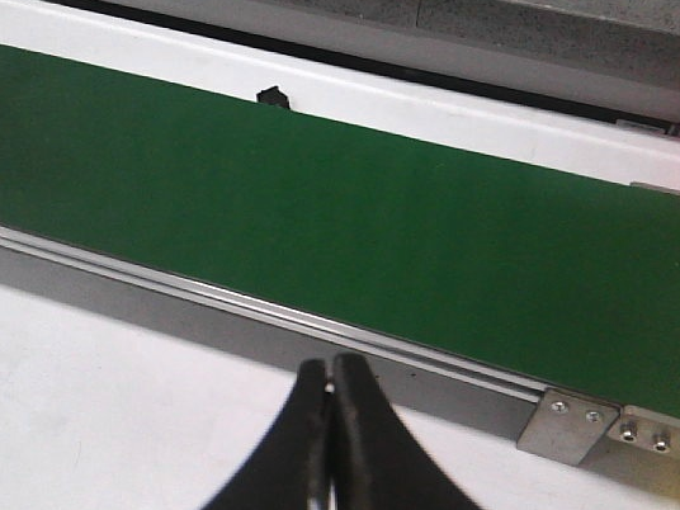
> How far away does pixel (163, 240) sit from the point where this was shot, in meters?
0.346 m
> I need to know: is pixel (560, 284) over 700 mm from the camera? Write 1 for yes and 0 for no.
0
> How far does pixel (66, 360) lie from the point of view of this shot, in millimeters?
378 mm
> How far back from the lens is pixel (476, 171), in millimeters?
385 mm
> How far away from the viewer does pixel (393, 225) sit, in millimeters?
357 mm
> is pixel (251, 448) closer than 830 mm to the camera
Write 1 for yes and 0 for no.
1
